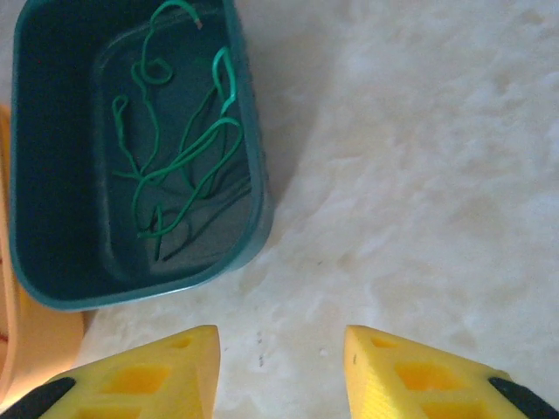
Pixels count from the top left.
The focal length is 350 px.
Operator: Guess how far the teal tub near column 253, row 188 is from the lens. Use metres.
Robot: Around 0.175 meters
Operator: With respect to the gripper, is the teal tub near column 253, row 188 located on the left or on the right?
Robot: Left
Operator: wrist view, how much up or down to line the jaws with the teal tub near column 253, row 188? Use metres.
Robot: Up: 0.008 meters
